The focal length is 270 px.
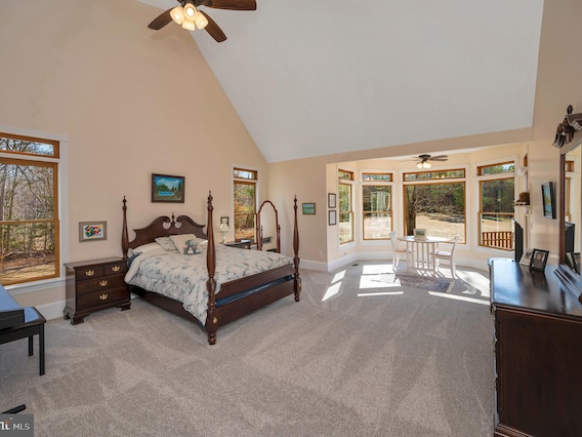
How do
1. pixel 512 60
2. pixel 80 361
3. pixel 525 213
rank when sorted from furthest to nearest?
1. pixel 525 213
2. pixel 512 60
3. pixel 80 361

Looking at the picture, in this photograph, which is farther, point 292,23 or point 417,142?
point 417,142

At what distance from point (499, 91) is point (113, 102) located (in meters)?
5.77

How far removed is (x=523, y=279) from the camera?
232 centimetres

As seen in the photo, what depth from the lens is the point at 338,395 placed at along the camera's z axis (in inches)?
84.9

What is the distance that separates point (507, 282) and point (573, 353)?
758mm

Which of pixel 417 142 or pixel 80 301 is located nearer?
pixel 80 301

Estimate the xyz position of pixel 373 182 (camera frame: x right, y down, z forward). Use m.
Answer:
(2.31, -1.01, 7.64)

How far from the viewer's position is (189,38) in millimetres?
5163

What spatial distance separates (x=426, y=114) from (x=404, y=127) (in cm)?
45

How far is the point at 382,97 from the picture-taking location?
4544mm

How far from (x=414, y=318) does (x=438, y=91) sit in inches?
131

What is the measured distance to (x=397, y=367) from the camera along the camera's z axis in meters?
2.52

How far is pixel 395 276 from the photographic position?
5647 millimetres

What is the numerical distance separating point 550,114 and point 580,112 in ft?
4.17

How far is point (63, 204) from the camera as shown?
151 inches

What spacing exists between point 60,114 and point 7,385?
3351 millimetres

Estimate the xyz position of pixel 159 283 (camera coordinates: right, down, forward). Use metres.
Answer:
(-1.77, 0.88, 3.66)

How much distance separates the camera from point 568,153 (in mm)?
2156

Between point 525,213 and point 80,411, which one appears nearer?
point 80,411

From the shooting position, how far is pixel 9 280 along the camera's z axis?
349 cm

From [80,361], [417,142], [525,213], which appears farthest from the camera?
[417,142]

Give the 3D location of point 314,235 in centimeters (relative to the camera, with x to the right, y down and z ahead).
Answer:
(55, 41, 650)
